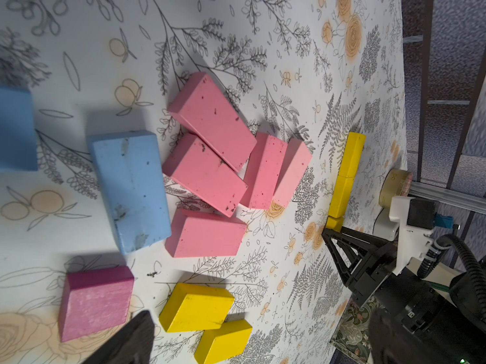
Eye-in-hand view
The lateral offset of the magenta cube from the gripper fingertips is 9 centimetres left.
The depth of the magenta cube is 12 centimetres.
